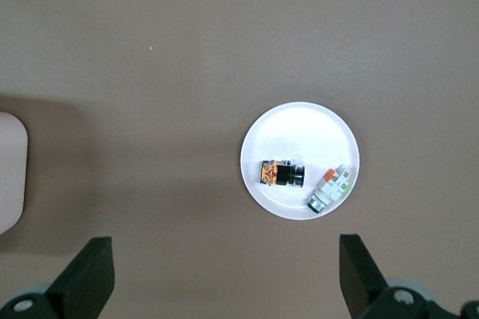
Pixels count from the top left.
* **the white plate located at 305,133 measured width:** 19cm
